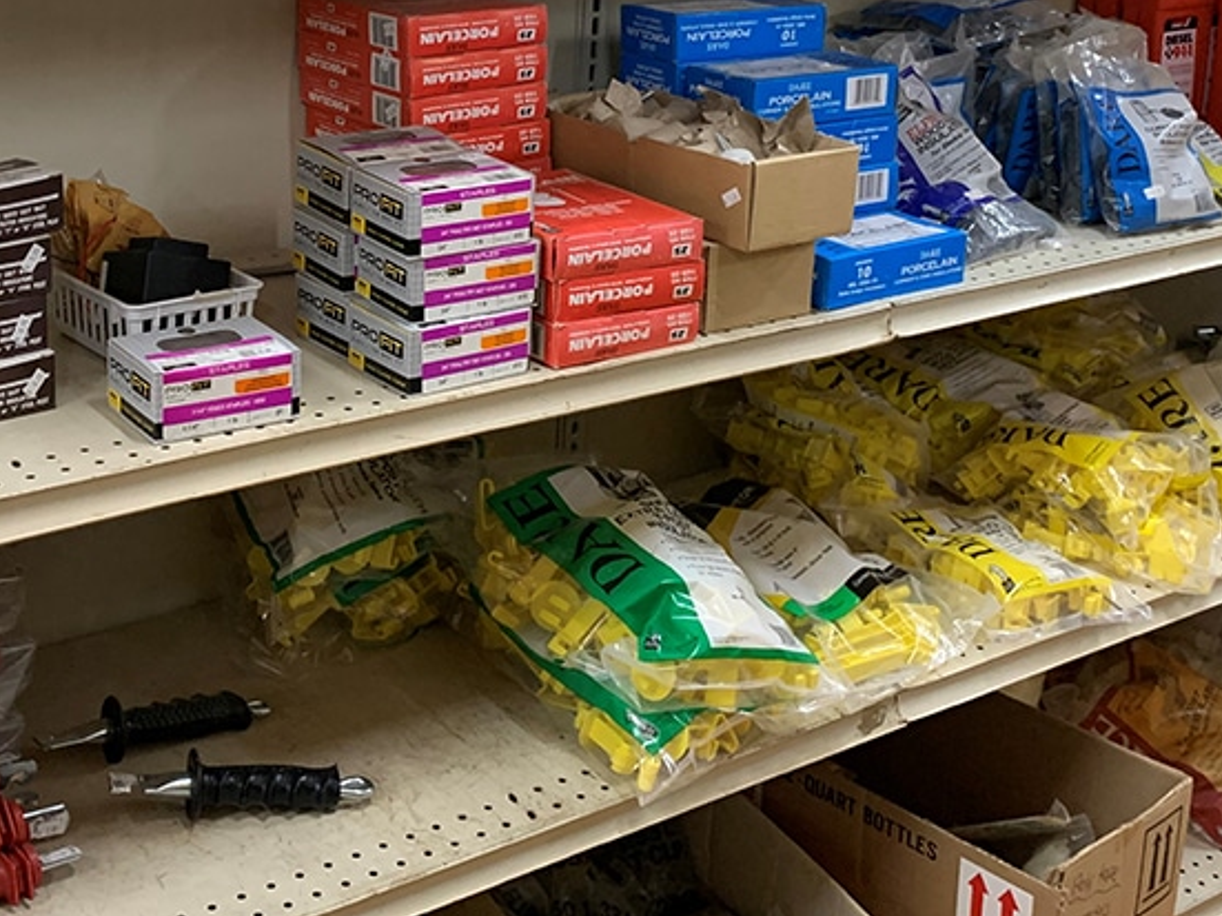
the camera and the cardboard box at [721, 182] less than 2.8 m apart?

yes

Checking: how far is the red and white product box at [420, 18] from my camera right now?

approximately 2.07 m

Find the real distance, not the image one, between the yellow plastic package at [630, 593] and the red and white product box at [420, 18].

approximately 0.52 m

In this picture, how far from the camera is the yellow plastic package at [630, 593]?

approximately 2.14 m

